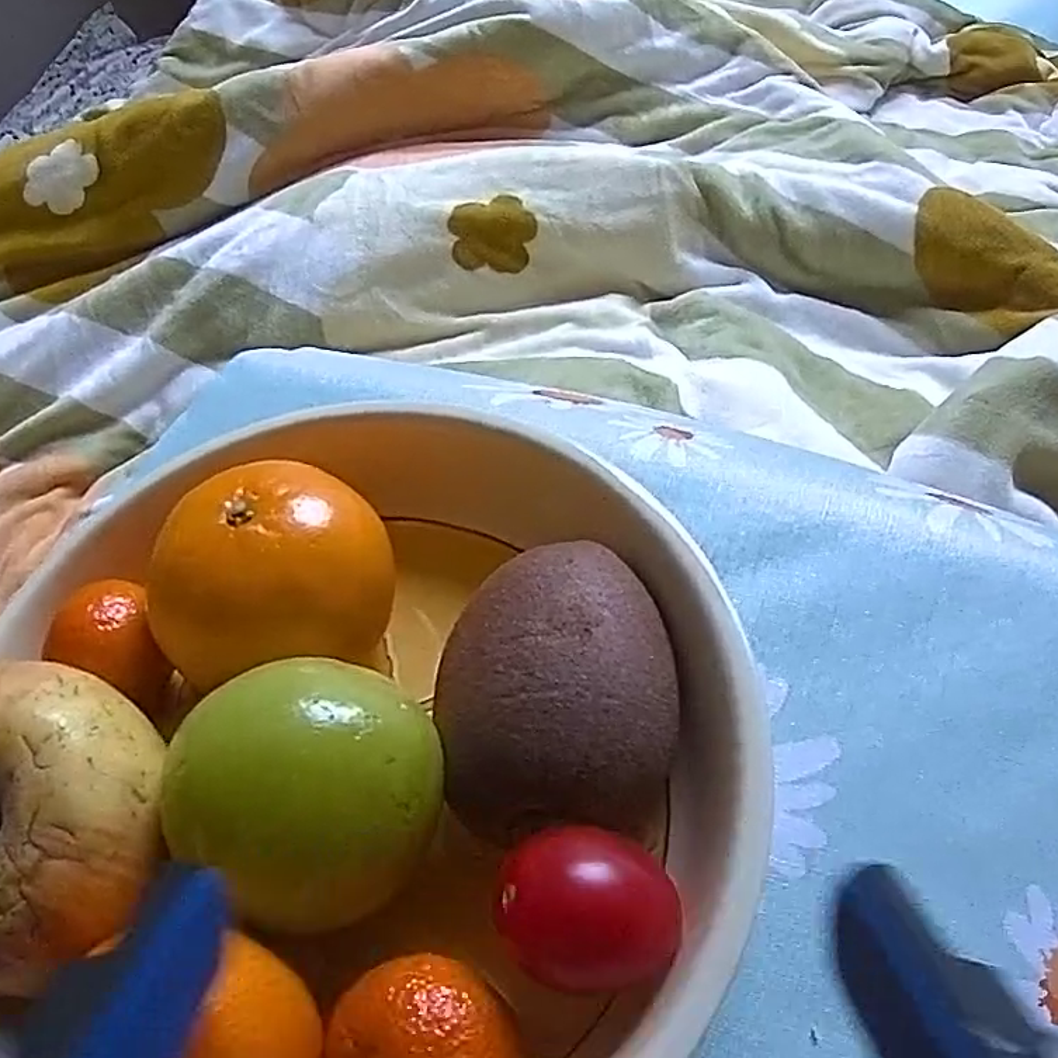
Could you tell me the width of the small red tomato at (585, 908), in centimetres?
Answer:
3.1 centimetres
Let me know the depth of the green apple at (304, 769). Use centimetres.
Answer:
14.4 centimetres
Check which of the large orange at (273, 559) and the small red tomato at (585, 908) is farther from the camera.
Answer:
the large orange
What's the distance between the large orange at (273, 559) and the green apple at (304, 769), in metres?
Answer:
0.051 metres
